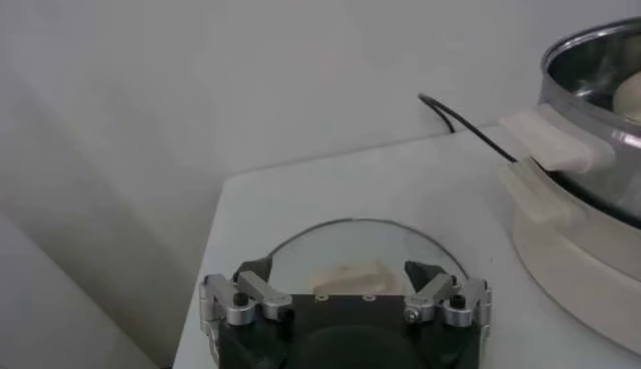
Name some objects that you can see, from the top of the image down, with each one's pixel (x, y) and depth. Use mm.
- black power cord: [436, 105], 545 mm
- white electric cooking pot: [577, 225], 277 mm
- glass pot lid: [347, 256], 428 mm

